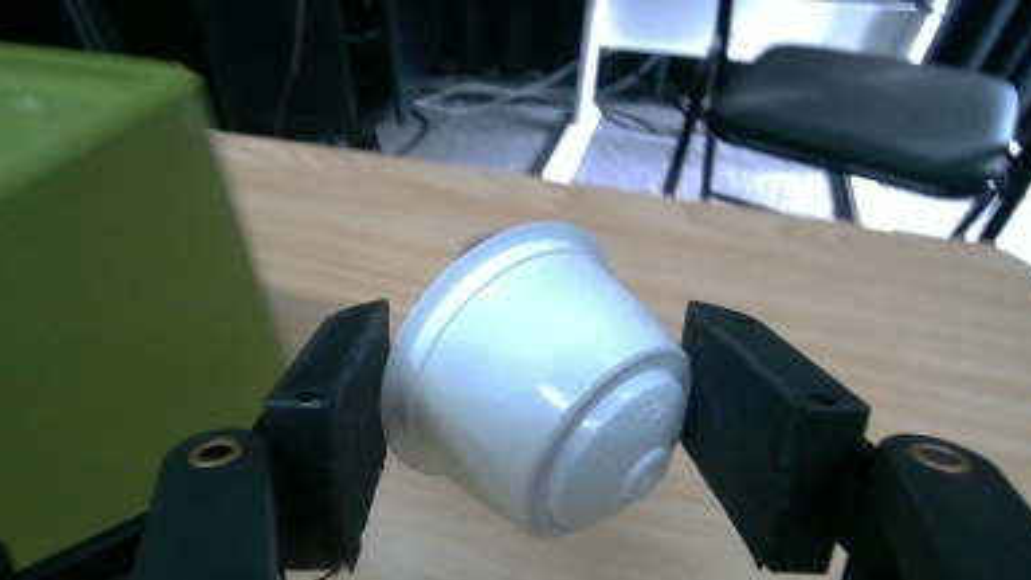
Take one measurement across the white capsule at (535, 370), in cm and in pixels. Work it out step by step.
True size ~ 4.6 cm
Edges: (418, 306), (675, 446)
Apparent size = sqrt((675 - 418)**2 + (446 - 306)**2) = 293 px
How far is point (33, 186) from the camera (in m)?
0.11
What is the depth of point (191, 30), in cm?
131.3
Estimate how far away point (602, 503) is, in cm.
8.9
